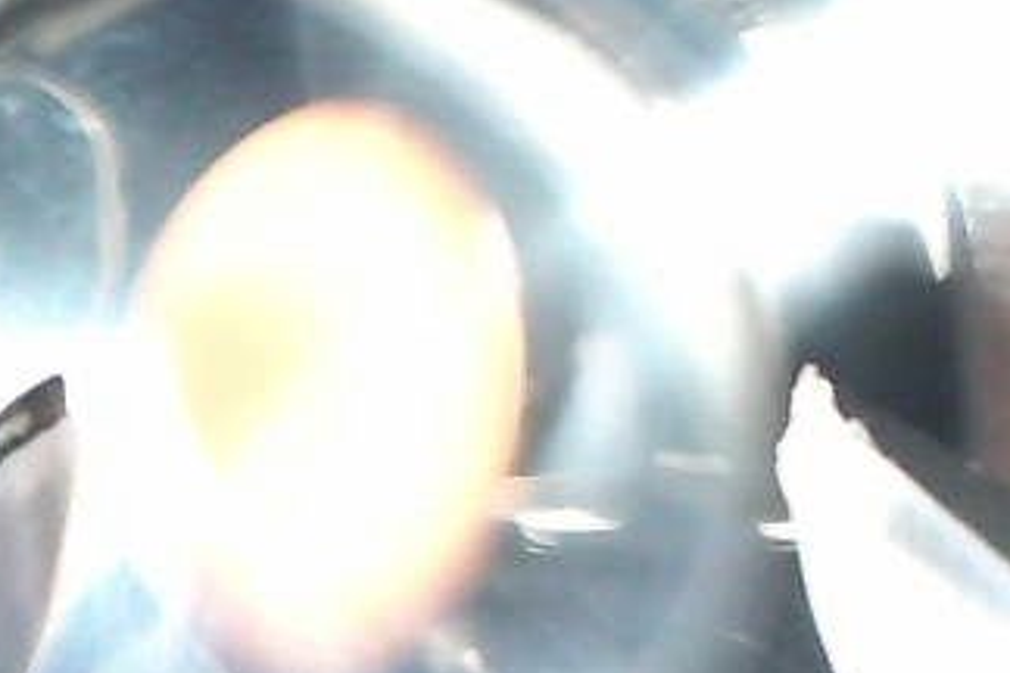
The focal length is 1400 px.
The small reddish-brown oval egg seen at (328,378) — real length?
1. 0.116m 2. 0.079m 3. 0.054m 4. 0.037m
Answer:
2
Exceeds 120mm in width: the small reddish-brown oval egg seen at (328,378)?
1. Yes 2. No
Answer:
2
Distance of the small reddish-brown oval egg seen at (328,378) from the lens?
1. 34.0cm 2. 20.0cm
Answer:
2
